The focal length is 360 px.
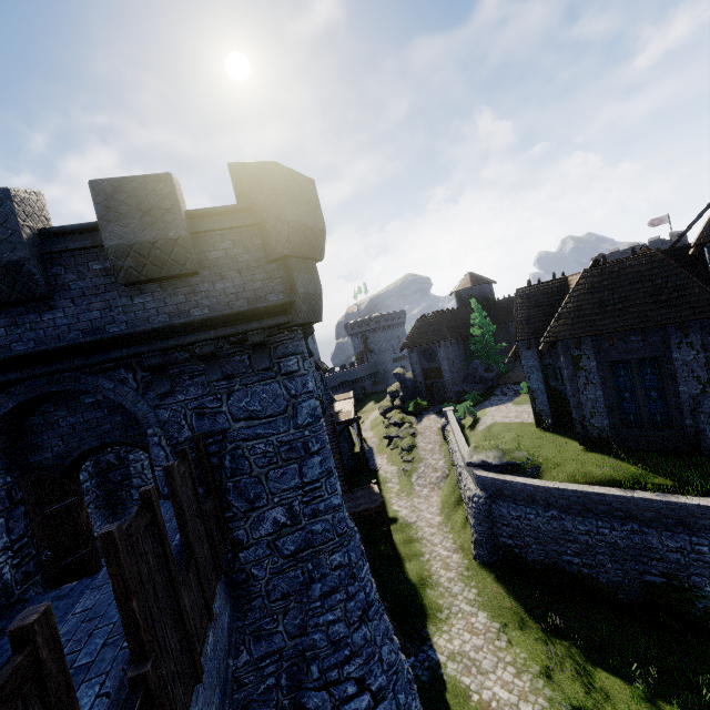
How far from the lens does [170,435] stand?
727 centimetres

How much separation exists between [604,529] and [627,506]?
129cm

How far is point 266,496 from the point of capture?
773cm

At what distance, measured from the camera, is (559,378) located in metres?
21.6

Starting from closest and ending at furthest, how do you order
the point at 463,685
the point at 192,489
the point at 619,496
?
the point at 192,489
the point at 463,685
the point at 619,496

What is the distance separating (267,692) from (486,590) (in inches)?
502

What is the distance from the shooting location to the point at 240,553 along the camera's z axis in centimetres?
757

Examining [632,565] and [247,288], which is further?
[632,565]

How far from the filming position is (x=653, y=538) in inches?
516

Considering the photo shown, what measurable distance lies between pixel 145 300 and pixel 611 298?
1941cm

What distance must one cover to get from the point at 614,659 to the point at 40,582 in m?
17.6

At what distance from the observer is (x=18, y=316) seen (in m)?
6.26

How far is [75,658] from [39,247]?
6.37 metres

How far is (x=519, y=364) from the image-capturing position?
153ft

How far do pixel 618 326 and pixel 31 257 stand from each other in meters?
20.5

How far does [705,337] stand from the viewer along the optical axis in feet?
48.6

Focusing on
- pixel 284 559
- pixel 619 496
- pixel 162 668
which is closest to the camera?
pixel 162 668

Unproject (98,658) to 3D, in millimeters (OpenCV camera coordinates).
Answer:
(-2295, 2711, 3172)

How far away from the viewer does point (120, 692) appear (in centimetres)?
289

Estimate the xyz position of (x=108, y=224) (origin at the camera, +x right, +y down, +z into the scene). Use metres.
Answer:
(-4.32, -2.28, 6.21)

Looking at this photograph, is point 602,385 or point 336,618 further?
point 602,385

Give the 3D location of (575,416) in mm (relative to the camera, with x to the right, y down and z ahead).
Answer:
(11641, 3255, 18766)
